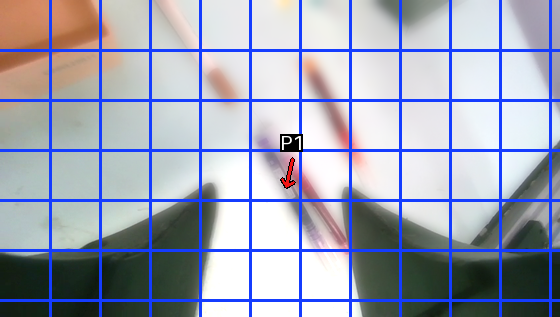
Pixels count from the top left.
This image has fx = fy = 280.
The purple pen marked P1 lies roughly 103 mm from the fingertips.
